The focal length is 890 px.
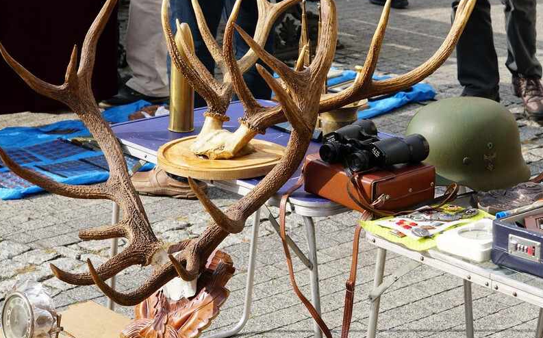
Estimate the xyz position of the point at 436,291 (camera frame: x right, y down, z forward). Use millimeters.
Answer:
(770, 574, 4167)

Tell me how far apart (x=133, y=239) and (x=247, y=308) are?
137 cm

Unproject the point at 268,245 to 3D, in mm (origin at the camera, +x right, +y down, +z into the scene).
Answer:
(-14, 400, 4600)

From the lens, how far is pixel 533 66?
6.54 metres

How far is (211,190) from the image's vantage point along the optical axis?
17.8ft

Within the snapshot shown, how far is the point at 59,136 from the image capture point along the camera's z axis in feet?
20.4

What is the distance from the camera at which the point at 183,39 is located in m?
3.22

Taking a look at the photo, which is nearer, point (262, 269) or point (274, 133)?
point (274, 133)

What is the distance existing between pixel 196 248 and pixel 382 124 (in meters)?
4.20

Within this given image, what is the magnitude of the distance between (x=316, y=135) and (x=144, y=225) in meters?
0.99

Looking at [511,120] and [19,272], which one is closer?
[511,120]

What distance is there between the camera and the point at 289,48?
8.50 m

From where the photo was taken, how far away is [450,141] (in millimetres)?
3053

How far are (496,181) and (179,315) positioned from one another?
119cm

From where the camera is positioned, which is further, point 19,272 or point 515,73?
point 515,73

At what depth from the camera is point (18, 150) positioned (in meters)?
5.91

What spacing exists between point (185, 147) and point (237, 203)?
2.01 ft

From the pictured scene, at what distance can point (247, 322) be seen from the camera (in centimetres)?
384

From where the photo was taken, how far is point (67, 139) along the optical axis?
617 centimetres

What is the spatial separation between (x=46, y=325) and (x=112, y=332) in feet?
1.54

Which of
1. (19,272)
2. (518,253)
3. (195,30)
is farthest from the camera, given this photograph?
(195,30)

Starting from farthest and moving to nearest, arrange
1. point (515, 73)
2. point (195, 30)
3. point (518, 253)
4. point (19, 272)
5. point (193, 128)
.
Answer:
point (515, 73) > point (195, 30) > point (19, 272) > point (193, 128) > point (518, 253)

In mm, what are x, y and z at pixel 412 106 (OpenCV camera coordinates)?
(1111, -494, 7007)
